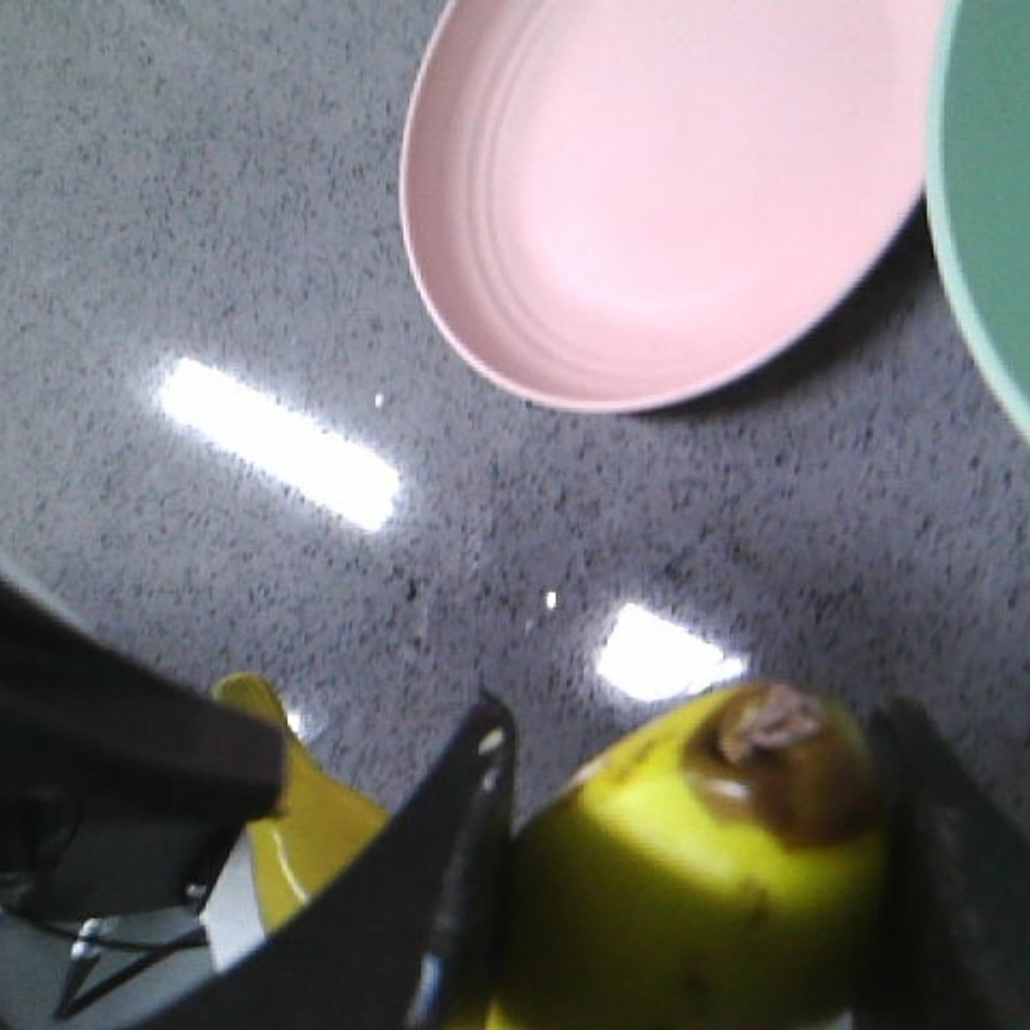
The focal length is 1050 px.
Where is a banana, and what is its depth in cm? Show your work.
Location: (694, 885)
Edges: (511, 856), (885, 856)
Size in pixels = 885 - 511 = 374 px
True size ~ 3.1 cm
Distance = focal length * true size / size in pixels = 1050 * 3.1 / 374 = 8.7 cm
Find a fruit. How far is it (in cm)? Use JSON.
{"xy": [322, 825], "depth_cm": 21.1}
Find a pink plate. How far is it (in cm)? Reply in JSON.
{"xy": [651, 183], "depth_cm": 33.6}
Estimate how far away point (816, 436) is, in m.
0.294
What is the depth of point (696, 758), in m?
0.090
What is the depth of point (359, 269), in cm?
40.1
